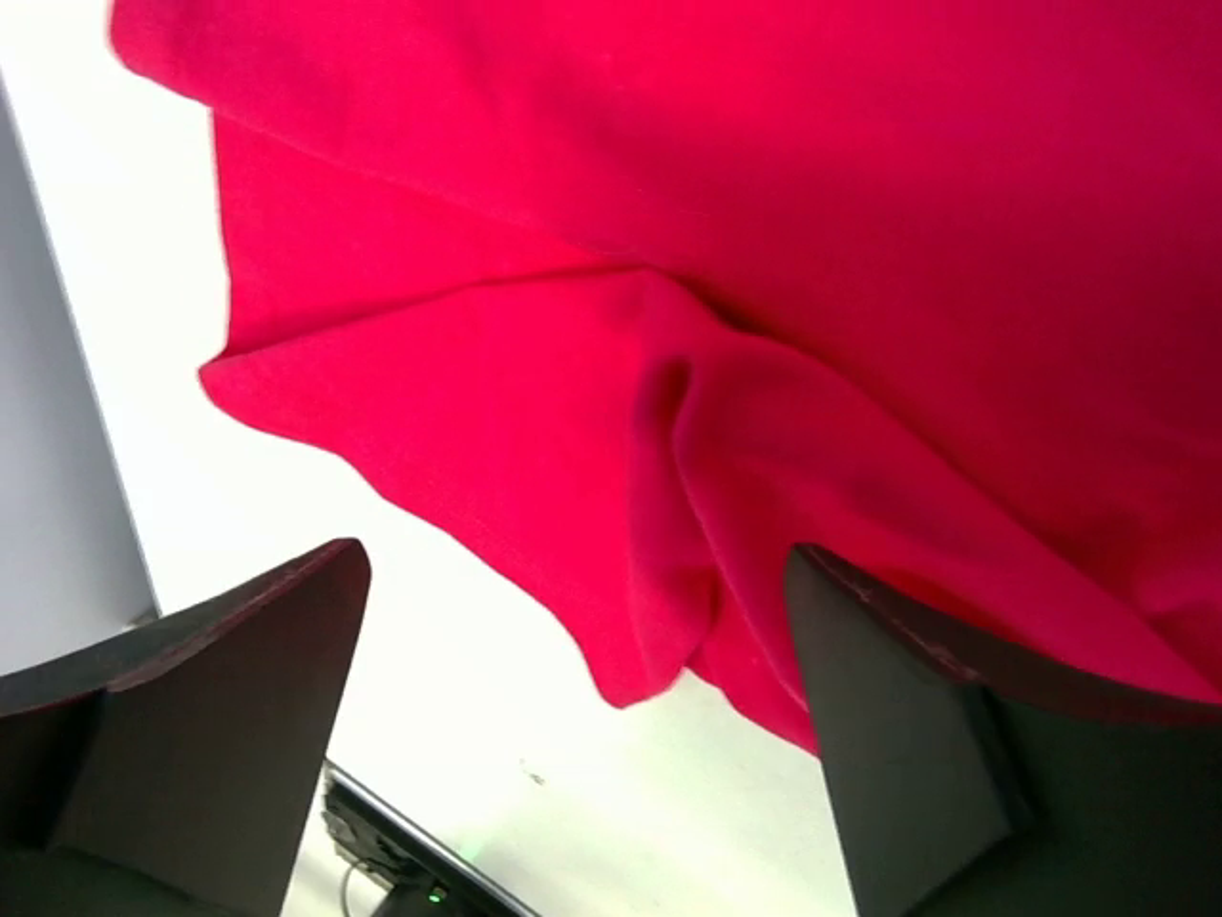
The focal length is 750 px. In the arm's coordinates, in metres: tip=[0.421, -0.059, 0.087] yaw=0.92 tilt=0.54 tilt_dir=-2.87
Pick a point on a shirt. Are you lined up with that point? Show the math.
Shirt: pixel (764, 289)
Spot straight below the gripper: (674, 435)
Error right in the image ≈ 0.017 m
Error up in the image ≈ 0.038 m
Image right, in the arm's axes = (cos(yaw), sin(yaw)) = (cos(0.92), sin(0.92)) = (0.606, 0.796)
Image up, in the arm's axes = (-sin(yaw), cos(yaw)) = (-0.796, 0.606)
Move = error right · image right + error up · image up = 0.017 · (0.606, 0.796) + 0.038 · (-0.796, 0.606) = (-0.020, 0.037) m
Goal = tip + move = (0.421, -0.059) + (-0.020, 0.037) = (0.401, -0.022) m
Length of the move = √((-0.020)² + 0.037²) = 0.042 m
Lined up (within 0.02 m)? 0.042 ≥ 0.02, so no
